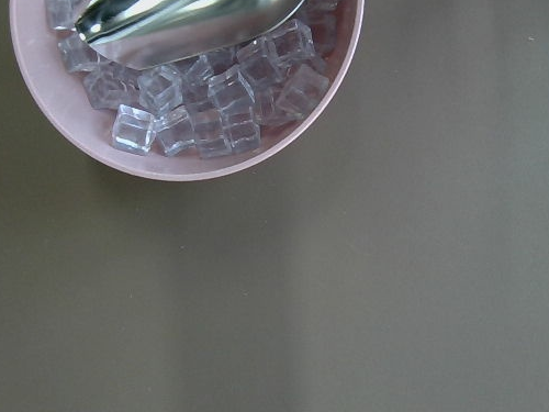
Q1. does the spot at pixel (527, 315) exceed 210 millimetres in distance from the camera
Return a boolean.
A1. true

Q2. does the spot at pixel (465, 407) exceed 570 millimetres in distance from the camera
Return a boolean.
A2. false

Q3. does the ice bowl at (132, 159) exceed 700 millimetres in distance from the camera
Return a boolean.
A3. false

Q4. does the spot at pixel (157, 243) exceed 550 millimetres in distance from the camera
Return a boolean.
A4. false

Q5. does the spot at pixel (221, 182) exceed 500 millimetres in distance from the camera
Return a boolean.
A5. false

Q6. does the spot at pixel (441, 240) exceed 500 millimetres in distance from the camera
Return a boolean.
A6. false

